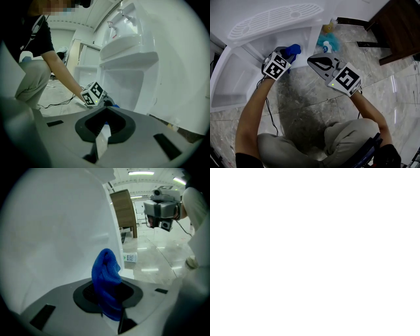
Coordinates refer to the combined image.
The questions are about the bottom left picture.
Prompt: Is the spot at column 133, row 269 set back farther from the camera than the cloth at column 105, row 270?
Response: yes

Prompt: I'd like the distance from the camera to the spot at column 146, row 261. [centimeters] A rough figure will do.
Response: 26 cm

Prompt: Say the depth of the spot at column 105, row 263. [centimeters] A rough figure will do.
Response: 8 cm

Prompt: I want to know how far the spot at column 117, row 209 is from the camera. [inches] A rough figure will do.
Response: 24 in

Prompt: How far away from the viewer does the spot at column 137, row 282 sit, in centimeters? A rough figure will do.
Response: 6 cm

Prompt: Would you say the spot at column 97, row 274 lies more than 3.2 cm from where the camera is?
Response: yes

